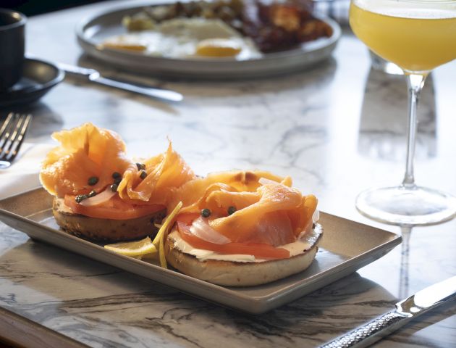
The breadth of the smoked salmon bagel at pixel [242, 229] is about 9.5 centimeters.
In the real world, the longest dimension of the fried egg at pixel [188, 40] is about 17.4 centimeters.
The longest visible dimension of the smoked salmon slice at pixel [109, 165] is 10.3 centimeters.
